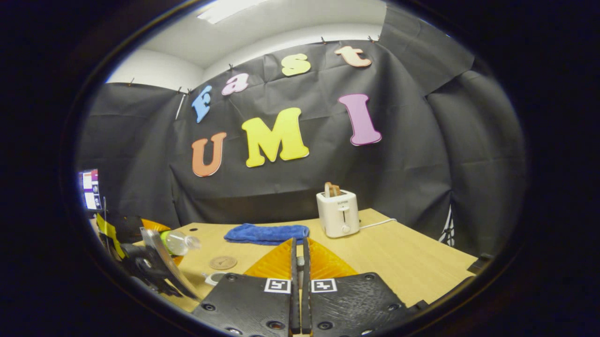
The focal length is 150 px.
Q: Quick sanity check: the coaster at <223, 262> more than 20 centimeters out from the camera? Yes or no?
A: Yes
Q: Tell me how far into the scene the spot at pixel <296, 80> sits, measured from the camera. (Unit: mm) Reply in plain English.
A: The spot at pixel <296, 80> is at a depth of 790 millimeters.
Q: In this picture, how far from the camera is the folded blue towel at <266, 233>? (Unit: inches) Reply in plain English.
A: The distance between the lens and the folded blue towel at <266, 233> is 20.8 inches.
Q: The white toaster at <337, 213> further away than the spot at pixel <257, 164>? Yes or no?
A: No
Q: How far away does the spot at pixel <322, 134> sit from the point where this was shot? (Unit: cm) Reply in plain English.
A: The distance from the camera to the spot at pixel <322, 134> is 70.8 centimeters.
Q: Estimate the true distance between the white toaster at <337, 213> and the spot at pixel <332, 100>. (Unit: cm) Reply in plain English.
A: Going straight from the white toaster at <337, 213> to the spot at pixel <332, 100> covers 63.5 centimeters.
